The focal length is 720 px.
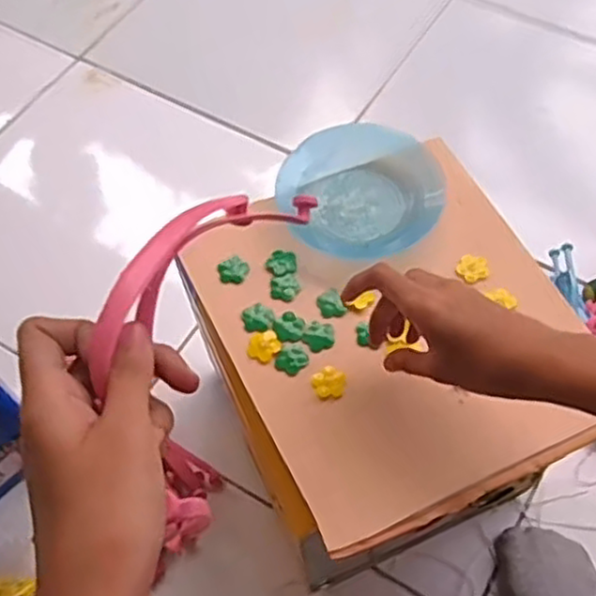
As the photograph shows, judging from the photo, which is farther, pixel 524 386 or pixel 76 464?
pixel 524 386

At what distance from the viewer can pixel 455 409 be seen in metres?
0.48

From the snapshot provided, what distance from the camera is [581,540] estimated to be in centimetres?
65.1

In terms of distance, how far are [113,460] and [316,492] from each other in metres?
0.24

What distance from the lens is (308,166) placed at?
58.0 cm

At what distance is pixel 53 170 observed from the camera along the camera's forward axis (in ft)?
3.14

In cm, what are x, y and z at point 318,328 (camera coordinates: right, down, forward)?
(1.5, 2.3, 52.2)

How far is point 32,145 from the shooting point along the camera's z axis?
3.109 feet

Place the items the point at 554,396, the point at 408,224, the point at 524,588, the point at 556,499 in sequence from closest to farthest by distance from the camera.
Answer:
1. the point at 554,396
2. the point at 408,224
3. the point at 524,588
4. the point at 556,499

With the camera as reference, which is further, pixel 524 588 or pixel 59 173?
pixel 59 173

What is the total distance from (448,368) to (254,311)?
0.565ft

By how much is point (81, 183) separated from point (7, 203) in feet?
0.31

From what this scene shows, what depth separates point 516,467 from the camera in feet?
1.49

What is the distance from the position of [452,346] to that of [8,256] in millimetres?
688

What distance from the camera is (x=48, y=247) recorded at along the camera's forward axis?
0.94m

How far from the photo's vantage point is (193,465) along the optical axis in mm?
705

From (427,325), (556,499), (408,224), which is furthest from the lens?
(556,499)

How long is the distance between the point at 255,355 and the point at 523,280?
20.5cm

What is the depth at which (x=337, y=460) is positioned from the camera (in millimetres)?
471

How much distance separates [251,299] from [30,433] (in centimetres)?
29.5

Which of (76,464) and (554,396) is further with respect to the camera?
(554,396)

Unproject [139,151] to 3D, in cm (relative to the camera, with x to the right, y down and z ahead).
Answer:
(-21.4, -19.7, 99.1)

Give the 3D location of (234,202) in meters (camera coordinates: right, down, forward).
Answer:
(-0.030, -0.045, 0.347)
